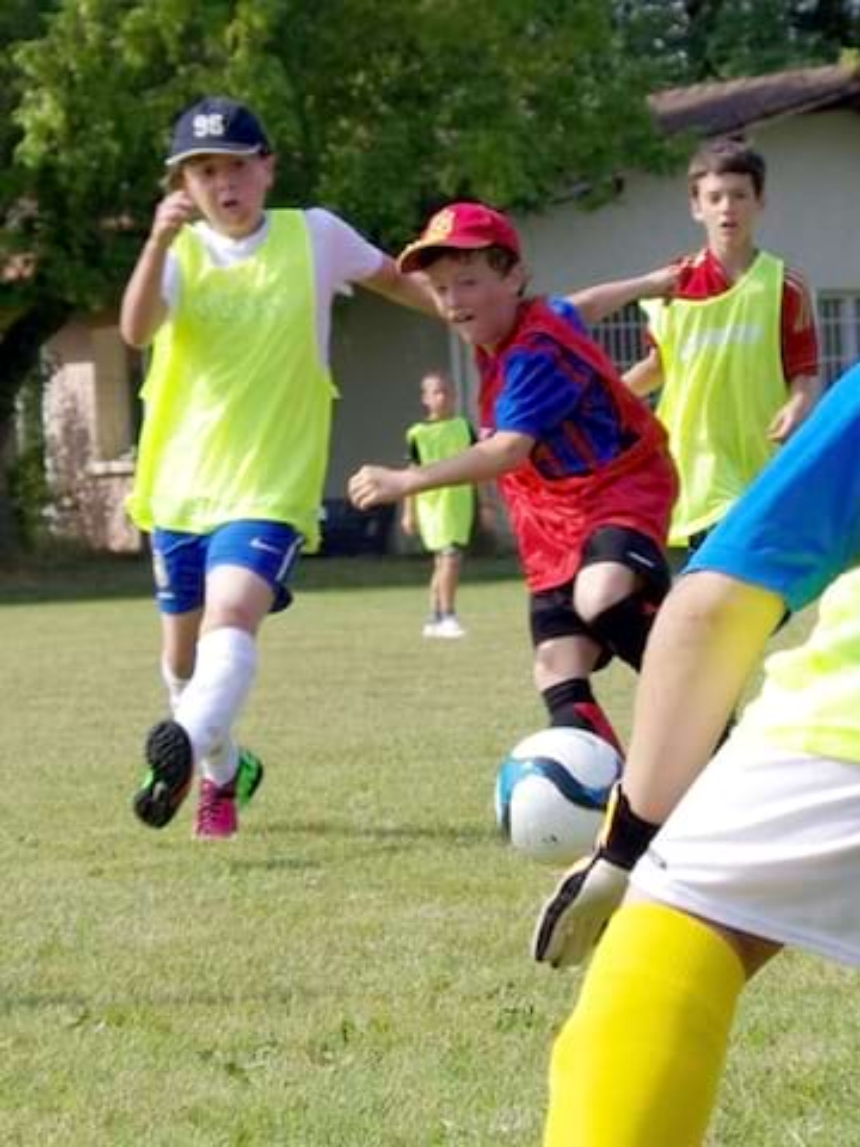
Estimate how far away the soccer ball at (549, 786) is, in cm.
560.9
